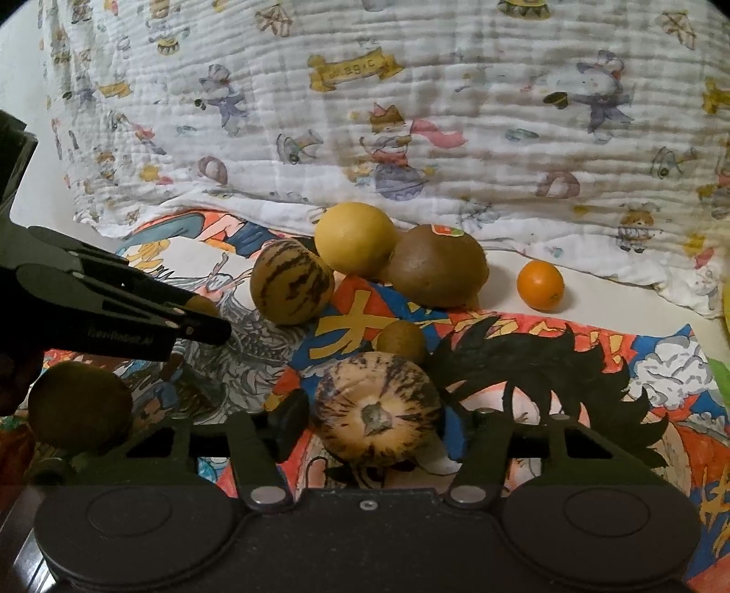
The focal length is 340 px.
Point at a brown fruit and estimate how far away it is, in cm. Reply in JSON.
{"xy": [437, 266], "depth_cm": 20.4}
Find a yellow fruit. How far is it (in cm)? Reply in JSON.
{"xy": [356, 237], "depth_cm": 23.0}
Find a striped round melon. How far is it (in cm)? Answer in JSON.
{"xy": [292, 285], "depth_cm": 19.1}
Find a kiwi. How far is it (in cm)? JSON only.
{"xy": [85, 402], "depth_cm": 12.9}
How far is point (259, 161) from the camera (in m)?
0.278
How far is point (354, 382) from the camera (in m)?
0.122
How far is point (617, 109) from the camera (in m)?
0.163
